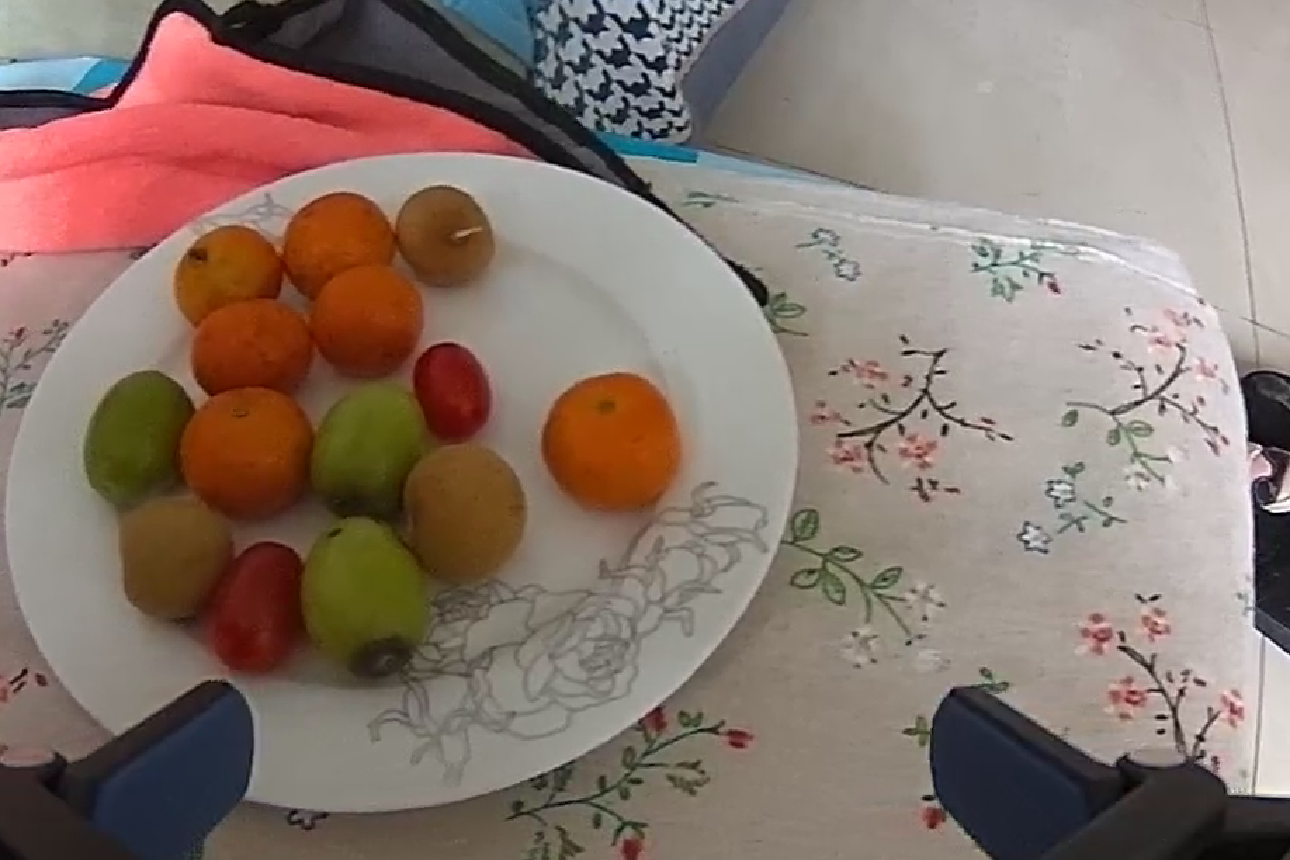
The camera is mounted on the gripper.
[request] If this photo were placed immediately to the left of another photo, would the small red fruit near [256, 603] be closer to the join than to this photo's outer edge? Return JSON.
[reply] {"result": "no"}
[request] Suppose the image is mirrored top-to-bottom; is the brown fruit near [444, 235] then positioned higher in it than the small red fruit near [256, 603]? Return JSON.
[reply] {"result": "no"}
[request] If each object's y is its pixel distance from the top edge of the image, which is nearer zero, the brown fruit near [444, 235] or the small red fruit near [256, 603]? Return JSON.
[reply] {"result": "the brown fruit"}
[request] Pushing it toward the image centre, which direction does the brown fruit near [444, 235] go: right or left? Return JSON.
[reply] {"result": "right"}
